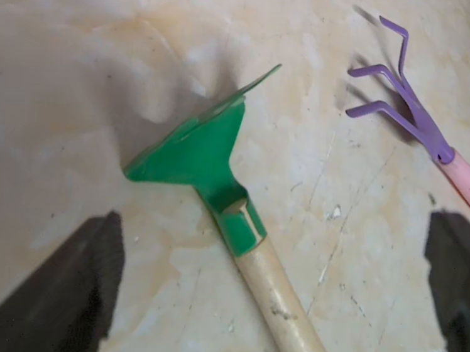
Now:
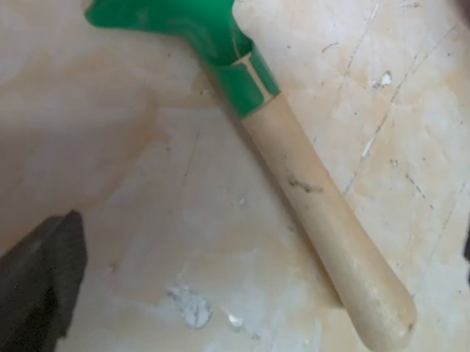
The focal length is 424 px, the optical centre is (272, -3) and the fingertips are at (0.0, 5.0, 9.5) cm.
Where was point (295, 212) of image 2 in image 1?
[274, 336]
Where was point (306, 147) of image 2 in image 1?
[284, 279]
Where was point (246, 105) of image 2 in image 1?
[242, 246]
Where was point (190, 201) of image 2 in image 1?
[193, 330]
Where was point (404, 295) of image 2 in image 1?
out of view
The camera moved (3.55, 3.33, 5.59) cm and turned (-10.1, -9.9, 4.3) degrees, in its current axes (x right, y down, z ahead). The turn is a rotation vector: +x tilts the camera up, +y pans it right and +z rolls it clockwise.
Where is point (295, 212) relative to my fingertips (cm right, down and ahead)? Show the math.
Same point in image 1: (274, 336)
Lens distortion: small
With the camera's turn undone = (274, 336) rotated by (10.1, 9.9, -4.3) degrees = (364, 229)
Shift in x = 364 − 295 = 69 px
Pixels from centre = 364 − 272 = 92 px
Depth = (focal length × move right − pixels from centre × move ahead) / shift = (424 × 3.55 − 92 × 5.59) / 69 = (1505.2 − 514.28) / 69 = 990.92 / 69 = 14.4 cm
Right of the camera ≈ 0.8 cm
Down from the camera ≈ 6.8 cm
From the fingertips = (right, down, depth) − fingertips = (0.8, 6.8, 14.4) − (0.0, 5.0, 9.5) = (0.8, 1.8, 4.9) cm
Between the fingers? no
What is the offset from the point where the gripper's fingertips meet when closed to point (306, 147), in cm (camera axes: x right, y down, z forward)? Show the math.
Same point in image 1: (284, 279)
Lens distortion: small
With the camera's turn undone = (284, 279) rotated by (10.1, 9.9, -4.3) degrees = (371, 182)
Shift in x = 371 − 306 = 65 px
Pixels from centre = 371 − 272 = 99 px
Depth = (focal length × move right − pixels from centre × move ahead) / shift = (424 × 3.55 − 99 × 5.59) / 65 = (1505.2 − 553.41) / 65 = 951.79 / 65 = 14.6 cm
Right of the camera ≈ 1.2 cm
Down from the camera ≈ 4.9 cm
From the fingertips = (right, down, depth) − fingertips = (1.2, 4.9, 14.6) − (0.0, 5.0, 9.5) = (1.2, -0.1, 5.1) cm
Between the fingers? no
